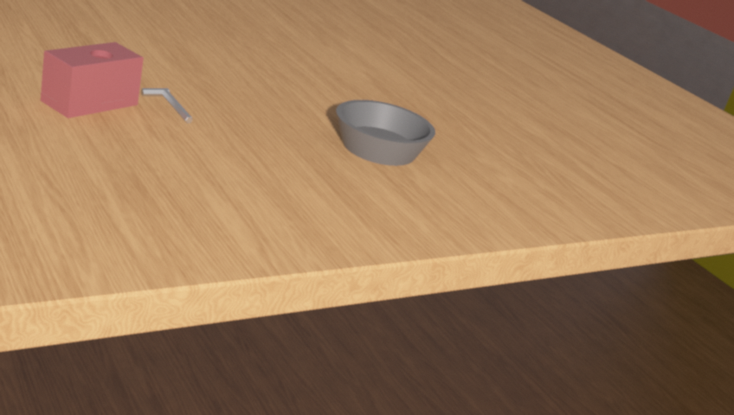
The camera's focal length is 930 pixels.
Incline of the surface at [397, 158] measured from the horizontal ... 67°
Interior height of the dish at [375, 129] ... 2 cm
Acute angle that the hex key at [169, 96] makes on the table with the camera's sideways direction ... 58°
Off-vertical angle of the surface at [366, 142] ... 23°
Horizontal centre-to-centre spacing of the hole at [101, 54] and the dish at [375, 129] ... 23 cm
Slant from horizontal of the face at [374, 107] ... 66°
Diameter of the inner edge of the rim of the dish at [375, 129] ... 8 cm
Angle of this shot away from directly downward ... 64°
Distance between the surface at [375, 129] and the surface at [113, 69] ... 22 cm
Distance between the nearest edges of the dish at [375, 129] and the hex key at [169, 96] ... 12 cm
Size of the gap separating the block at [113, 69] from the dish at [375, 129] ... 16 cm
